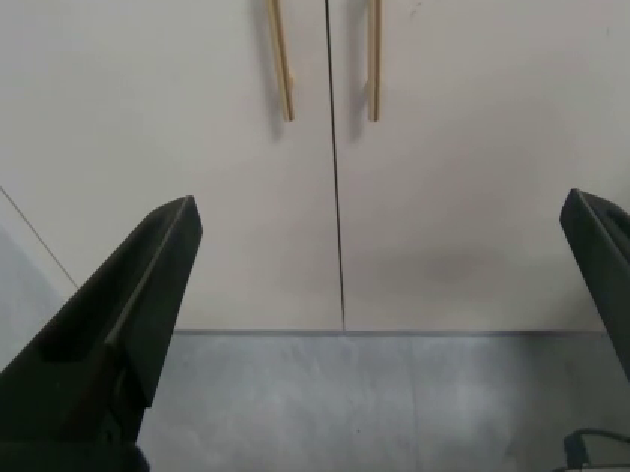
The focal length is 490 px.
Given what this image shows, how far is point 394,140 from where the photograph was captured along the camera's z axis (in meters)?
0.477

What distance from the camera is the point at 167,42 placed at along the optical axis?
16.23 inches

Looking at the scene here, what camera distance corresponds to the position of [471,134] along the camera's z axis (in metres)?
0.466

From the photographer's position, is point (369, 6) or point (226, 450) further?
point (226, 450)

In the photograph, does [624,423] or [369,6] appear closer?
[369,6]

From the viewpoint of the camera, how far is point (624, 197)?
20.53 inches

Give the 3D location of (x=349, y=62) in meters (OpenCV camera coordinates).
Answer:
(0.030, -0.147, 0.415)

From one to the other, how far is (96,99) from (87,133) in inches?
1.75

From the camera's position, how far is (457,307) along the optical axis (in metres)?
0.708

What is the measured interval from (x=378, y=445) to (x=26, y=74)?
0.665 metres

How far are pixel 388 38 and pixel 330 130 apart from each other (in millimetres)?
106

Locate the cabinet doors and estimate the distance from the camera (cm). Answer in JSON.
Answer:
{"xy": [471, 134], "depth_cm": 46.6}

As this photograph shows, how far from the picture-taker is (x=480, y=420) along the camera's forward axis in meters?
0.772

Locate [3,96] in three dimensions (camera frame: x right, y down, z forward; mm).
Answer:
(-284, -128, 466)

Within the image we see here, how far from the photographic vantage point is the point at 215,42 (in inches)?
16.11

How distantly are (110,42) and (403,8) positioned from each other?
9.51 inches

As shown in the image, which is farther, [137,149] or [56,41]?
[137,149]

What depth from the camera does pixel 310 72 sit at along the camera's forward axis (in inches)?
16.75
